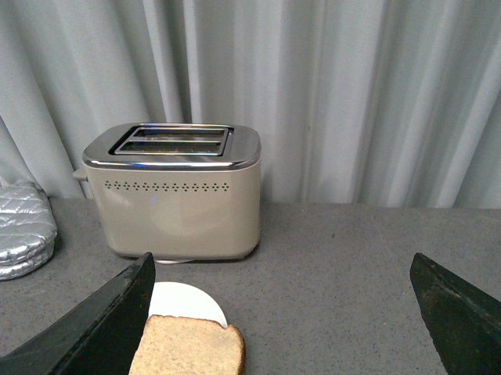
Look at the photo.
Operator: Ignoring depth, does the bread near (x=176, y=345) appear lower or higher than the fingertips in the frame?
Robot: The bread near (x=176, y=345) is lower in the frame.
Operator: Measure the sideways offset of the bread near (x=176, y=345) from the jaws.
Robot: The left-right offset of the bread near (x=176, y=345) with respect to the end effector is 9.4 cm to the left.
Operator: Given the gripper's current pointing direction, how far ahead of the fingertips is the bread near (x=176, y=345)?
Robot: Projected onto the approach axis, the distance from the fingertips to the bread near (x=176, y=345) comes to 14.2 cm.
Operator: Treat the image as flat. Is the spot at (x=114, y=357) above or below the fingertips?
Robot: In the image, the spot at (x=114, y=357) is below the fingertips.
